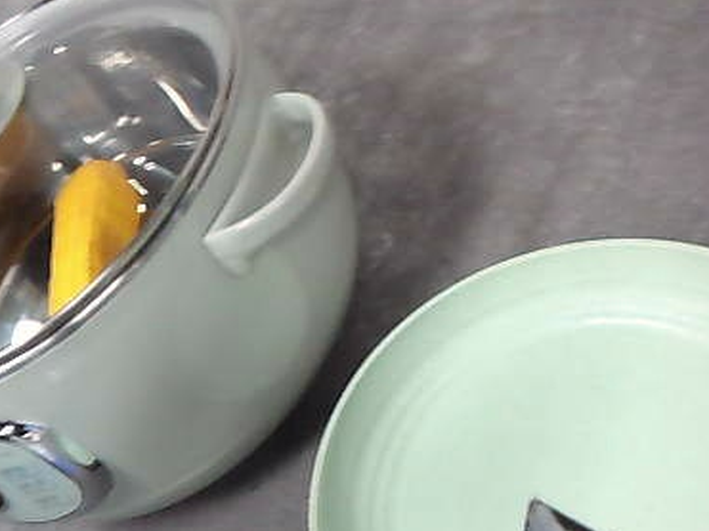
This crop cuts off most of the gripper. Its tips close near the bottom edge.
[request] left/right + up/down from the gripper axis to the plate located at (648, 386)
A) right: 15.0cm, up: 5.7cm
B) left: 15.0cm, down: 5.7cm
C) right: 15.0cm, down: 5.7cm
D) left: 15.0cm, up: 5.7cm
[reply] C
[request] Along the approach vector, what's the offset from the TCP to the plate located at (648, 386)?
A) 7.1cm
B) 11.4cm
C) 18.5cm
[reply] C
